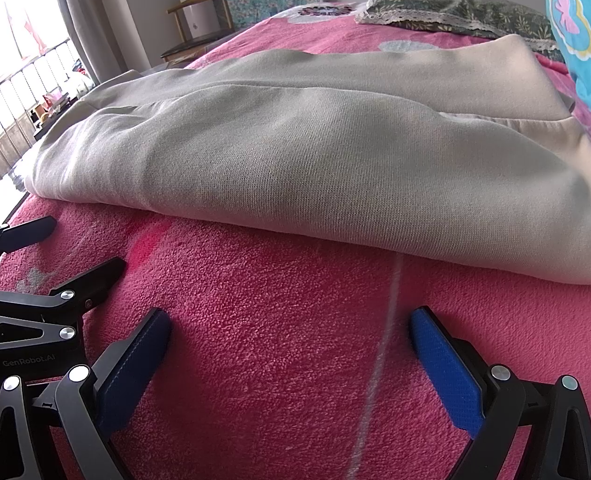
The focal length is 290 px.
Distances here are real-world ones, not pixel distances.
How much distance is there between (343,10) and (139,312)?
75.1cm

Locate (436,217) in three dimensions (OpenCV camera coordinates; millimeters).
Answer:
(43, -7, 80)

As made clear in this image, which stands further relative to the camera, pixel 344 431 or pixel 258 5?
pixel 258 5

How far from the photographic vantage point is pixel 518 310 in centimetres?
8.1

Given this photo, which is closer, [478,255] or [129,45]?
[478,255]

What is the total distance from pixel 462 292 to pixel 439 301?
0.01 metres

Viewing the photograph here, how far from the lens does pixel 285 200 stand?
0.09 m

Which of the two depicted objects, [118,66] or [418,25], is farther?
[118,66]

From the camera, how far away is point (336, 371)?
0.275ft

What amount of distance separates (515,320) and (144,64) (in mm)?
3120

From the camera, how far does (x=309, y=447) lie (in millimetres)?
69

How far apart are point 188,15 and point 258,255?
3.04m

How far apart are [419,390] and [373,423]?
18mm

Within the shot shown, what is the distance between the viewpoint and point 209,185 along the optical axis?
0.10 metres

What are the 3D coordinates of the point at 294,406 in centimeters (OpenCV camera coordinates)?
(0.0, 5.1, 7.9)

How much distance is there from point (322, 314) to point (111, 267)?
0.10 meters

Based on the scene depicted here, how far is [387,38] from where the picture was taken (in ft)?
1.04

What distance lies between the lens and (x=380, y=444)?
0.219ft

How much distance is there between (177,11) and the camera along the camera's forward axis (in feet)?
6.26

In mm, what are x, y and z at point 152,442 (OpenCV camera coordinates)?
(-49, 69, 72)

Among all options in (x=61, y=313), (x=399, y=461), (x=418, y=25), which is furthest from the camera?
(x=418, y=25)

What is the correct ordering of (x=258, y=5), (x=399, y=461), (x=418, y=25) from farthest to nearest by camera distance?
(x=258, y=5)
(x=418, y=25)
(x=399, y=461)

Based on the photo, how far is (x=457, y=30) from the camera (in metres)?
0.29
